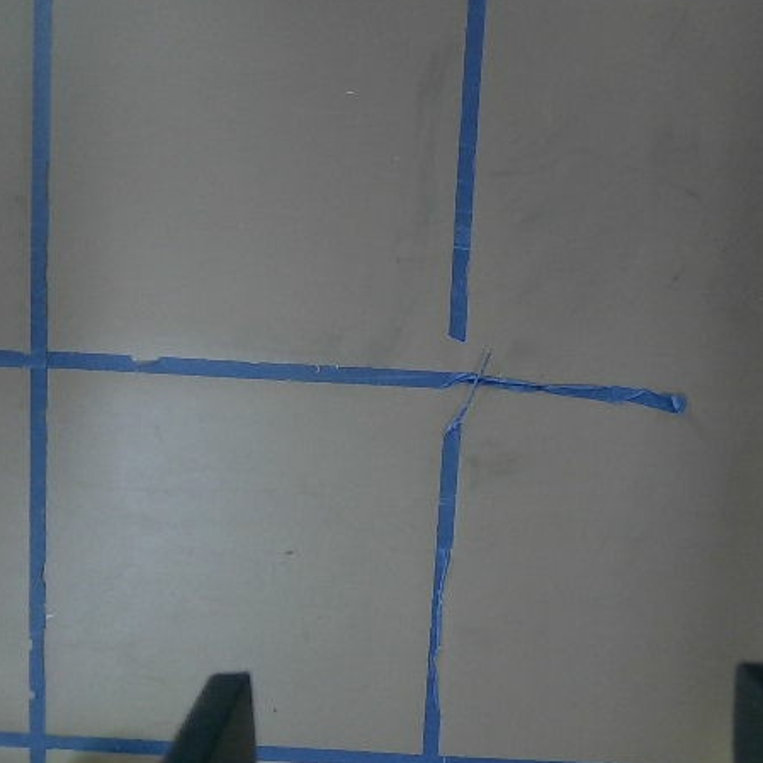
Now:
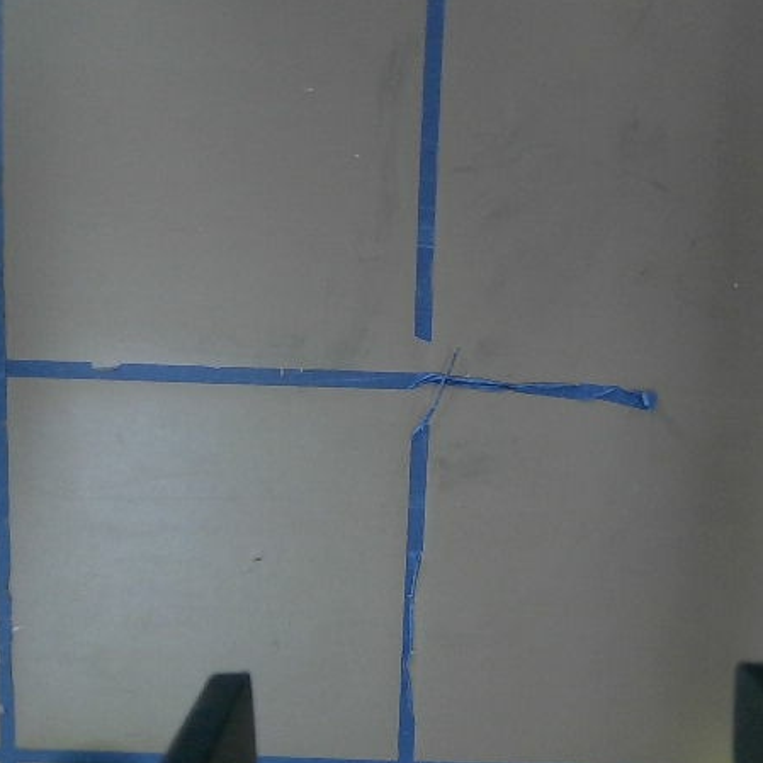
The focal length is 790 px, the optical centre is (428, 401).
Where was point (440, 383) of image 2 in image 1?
[473, 382]
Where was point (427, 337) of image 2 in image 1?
[461, 337]
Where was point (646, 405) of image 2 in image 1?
[676, 408]
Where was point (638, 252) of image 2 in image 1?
[670, 257]
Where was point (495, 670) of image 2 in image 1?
[520, 667]
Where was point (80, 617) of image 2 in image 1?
[113, 606]
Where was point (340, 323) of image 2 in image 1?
[376, 322]
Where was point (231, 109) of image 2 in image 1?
[275, 110]
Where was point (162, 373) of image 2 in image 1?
[200, 367]
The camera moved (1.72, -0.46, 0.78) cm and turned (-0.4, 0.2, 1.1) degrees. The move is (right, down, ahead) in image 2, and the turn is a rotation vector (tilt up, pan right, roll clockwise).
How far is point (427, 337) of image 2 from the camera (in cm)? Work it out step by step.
Same point in image 1: (461, 337)
Lens distortion: small
Without the rotation = (461, 337) rotated by (0.4, -0.2, -1.1) degrees = (457, 331)
Parallax in x = 457 - 427 = 30 px
Pixels from centre = 457 - 428 = 29 px
Depth = (focal length * move right - pixels from centre * move ahead) / parallax = (790 * 1.72 - 29 * 0.78) / 30 = (1358.8 - 22.62) / 30 = 1336.18 / 30 = 44.5 cm
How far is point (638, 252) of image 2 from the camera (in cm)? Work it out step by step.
Same point in image 1: (670, 257)
Lens distortion: small
Without the rotation = (670, 257) rotated by (0.4, -0.2, -1.1) degrees = (664, 247)
Parallax in x = 664 - 638 = 26 px
Pixels from centre = 664 - 428 = 236 px
Depth = (focal length * move right - pixels from centre * move ahead) / parallax = (790 * 1.72 - 236 * 0.78) / 26 = (1358.8 - 184.08) / 26 = 1174.72 / 26 = 45.2 cm
